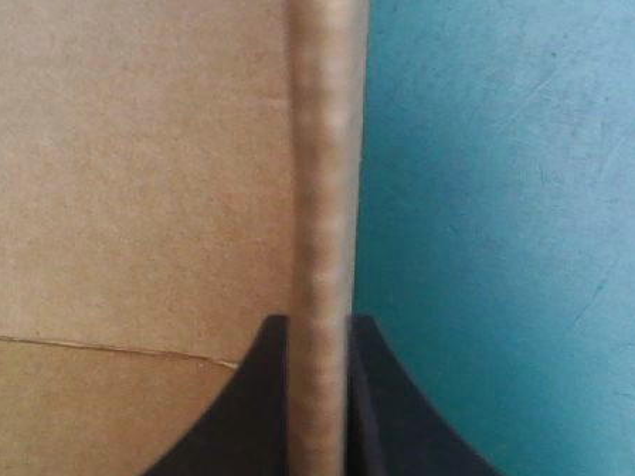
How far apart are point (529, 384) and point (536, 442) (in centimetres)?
2.4

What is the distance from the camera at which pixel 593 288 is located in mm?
311

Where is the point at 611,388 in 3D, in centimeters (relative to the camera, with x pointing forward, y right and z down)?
(30.8, 12.5, 6.4)

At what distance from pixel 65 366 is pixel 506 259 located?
20.3 cm

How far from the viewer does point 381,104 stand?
341 mm

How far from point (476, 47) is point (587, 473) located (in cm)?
19.5

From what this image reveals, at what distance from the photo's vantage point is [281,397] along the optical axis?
0.093m

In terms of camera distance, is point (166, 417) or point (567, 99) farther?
point (567, 99)

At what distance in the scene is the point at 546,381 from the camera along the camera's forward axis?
0.315 meters

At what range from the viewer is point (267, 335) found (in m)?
0.110

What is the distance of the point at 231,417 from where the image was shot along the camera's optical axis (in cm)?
8.7

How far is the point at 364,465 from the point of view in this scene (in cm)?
8.0

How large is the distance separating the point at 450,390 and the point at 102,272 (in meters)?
0.195

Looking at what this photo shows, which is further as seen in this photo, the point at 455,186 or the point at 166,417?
the point at 455,186

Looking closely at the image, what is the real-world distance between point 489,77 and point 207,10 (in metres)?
0.204

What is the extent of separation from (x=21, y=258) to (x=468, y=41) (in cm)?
23.2

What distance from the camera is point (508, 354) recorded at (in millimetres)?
320

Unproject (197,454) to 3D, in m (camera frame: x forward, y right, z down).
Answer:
(0.079, -0.013, 0.024)

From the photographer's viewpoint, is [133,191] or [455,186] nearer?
[133,191]

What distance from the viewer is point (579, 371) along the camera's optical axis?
312 mm

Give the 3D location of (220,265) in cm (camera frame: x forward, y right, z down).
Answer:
(17.7, -2.4, 0.7)
